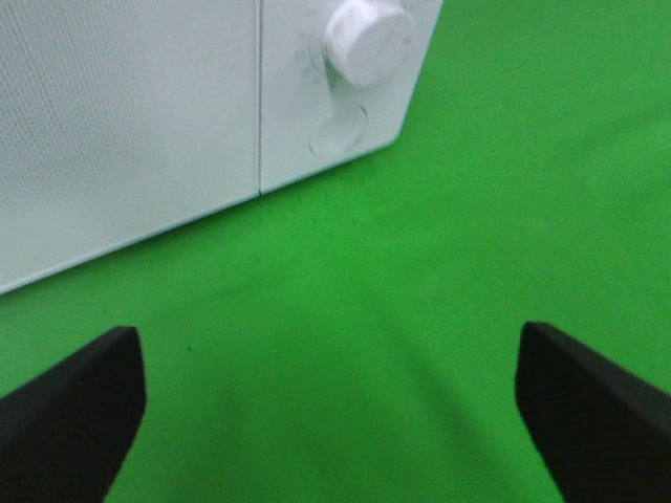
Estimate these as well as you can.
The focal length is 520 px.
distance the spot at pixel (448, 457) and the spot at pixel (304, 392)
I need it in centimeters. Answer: 5.4 cm
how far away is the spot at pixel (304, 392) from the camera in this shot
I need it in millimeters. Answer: 187 mm
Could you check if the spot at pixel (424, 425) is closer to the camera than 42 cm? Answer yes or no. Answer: Yes
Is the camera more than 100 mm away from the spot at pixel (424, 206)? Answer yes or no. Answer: Yes
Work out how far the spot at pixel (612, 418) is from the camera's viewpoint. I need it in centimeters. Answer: 8.7 cm
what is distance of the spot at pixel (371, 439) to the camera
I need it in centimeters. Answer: 18.0 cm
